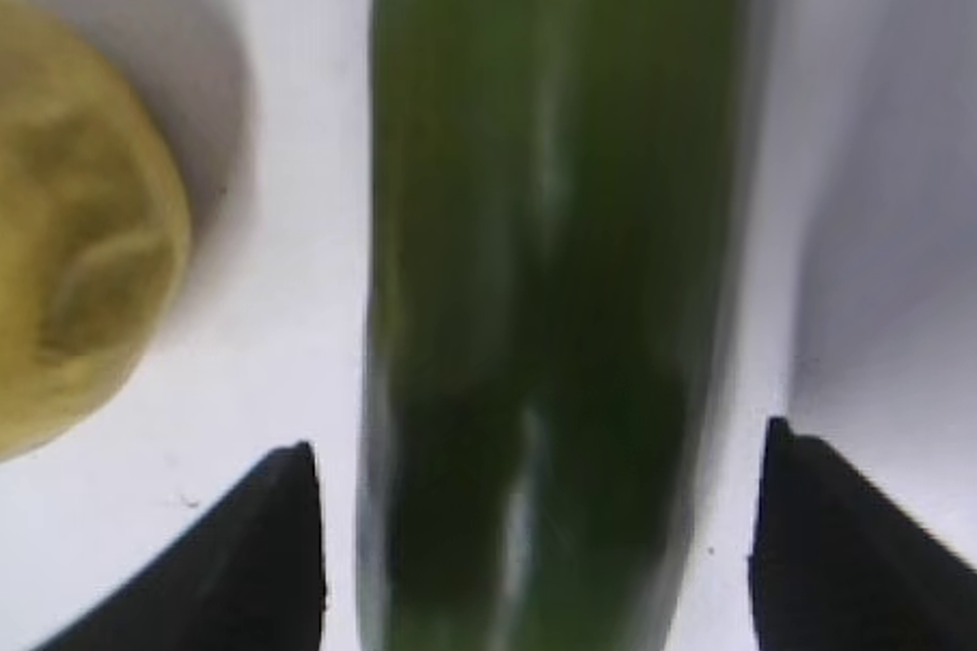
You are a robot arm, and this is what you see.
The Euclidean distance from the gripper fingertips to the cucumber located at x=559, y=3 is 2.2in.
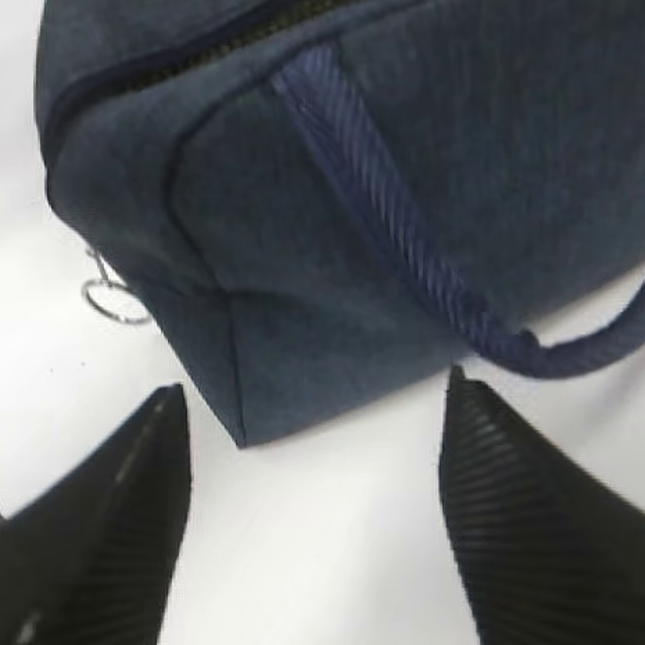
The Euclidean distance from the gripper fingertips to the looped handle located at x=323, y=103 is 2.9in.
